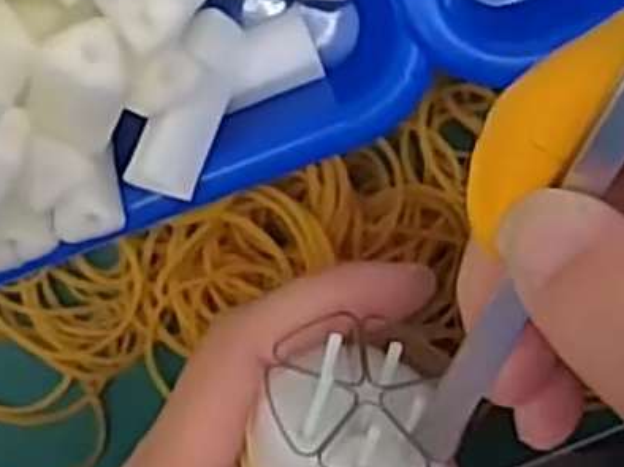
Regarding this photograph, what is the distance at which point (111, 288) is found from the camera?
0.990 feet

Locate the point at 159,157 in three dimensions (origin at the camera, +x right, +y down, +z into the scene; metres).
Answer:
(-0.038, -0.019, 0.262)

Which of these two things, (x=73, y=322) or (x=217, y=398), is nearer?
(x=217, y=398)

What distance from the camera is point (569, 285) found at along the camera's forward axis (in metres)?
0.159

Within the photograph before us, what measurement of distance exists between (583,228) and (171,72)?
11.5 cm

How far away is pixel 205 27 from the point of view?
26.5 cm

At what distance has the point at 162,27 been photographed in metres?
0.223

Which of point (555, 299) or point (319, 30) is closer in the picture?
point (555, 299)

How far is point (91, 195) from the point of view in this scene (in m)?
0.255

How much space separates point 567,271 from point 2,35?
5.10 inches

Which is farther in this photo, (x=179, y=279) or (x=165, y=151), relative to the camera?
(x=179, y=279)

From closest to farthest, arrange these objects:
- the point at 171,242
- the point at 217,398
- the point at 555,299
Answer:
1. the point at 555,299
2. the point at 217,398
3. the point at 171,242

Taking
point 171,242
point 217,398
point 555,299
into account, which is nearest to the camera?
point 555,299

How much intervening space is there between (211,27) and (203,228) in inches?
2.22

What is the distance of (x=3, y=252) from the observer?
0.260 m

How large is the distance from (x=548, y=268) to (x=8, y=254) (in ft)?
0.489

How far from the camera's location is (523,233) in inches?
6.38

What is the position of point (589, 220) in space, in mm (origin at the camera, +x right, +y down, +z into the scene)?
(42, -2, 159)

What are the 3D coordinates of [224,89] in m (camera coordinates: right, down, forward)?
(-0.022, -0.037, 0.267)

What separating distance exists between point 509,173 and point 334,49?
13.2 centimetres

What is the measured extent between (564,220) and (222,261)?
0.484ft

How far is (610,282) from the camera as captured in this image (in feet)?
0.514

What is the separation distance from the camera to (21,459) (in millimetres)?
320
